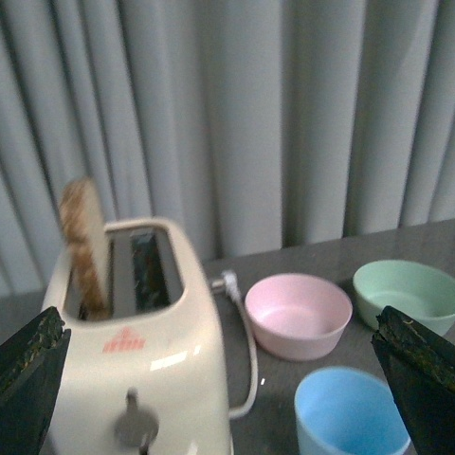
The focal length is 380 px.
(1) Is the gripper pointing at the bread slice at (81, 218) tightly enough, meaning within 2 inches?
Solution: no
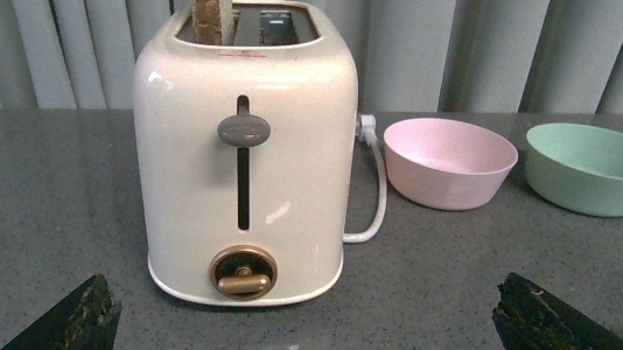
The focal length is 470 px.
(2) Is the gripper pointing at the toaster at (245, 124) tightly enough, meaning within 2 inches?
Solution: yes
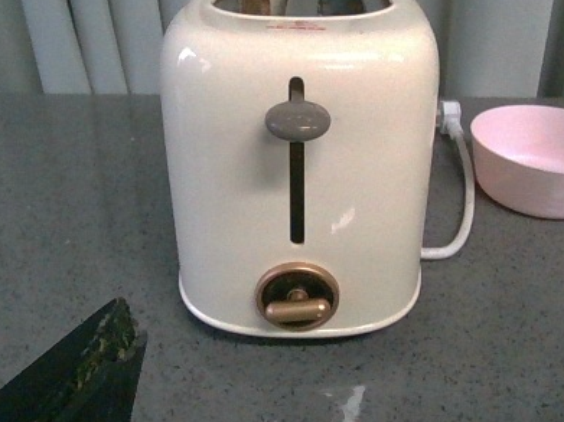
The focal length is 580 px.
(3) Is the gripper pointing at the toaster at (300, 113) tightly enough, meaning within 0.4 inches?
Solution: no
